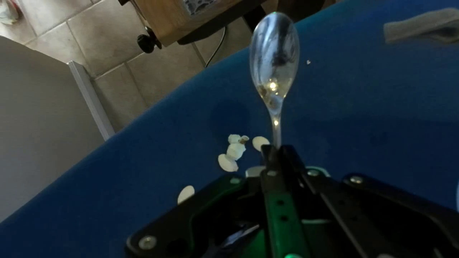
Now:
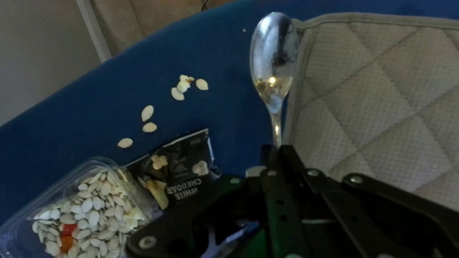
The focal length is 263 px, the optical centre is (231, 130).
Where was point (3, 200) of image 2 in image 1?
out of view
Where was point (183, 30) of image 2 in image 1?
[225, 75]
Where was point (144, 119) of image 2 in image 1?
hidden
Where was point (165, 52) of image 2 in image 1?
[204, 107]
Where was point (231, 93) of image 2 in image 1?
[307, 150]
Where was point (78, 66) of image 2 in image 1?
[79, 147]
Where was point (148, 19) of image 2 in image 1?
[150, 89]
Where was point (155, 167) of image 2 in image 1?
out of view
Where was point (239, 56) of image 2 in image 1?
[309, 98]
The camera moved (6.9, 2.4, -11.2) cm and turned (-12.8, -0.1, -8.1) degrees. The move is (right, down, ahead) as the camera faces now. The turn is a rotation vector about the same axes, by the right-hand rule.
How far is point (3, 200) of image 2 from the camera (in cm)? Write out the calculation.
In image 1: out of view, so can't triangulate
Estimated depth ≈ 39.3 cm
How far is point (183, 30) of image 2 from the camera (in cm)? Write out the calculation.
In image 1: (225, 75)
Lens distortion: small
Without the rotation = (225, 75) rotated by (12.8, 0.1, 8.1) degrees = (238, 9)
Parallax in x = 238 − 183 = 55 px
Pixels from centre = 238 − 231 = 7 px
Depth = (focal length × move right − pixels from centre × move ahead) ÷ parallax = (263 × 6.9 − 7 × (-11.2)) ÷ 55 = (1814.7 − (-78.4)) ÷ 55 = 1893.1 ÷ 55 = 34.4 cm
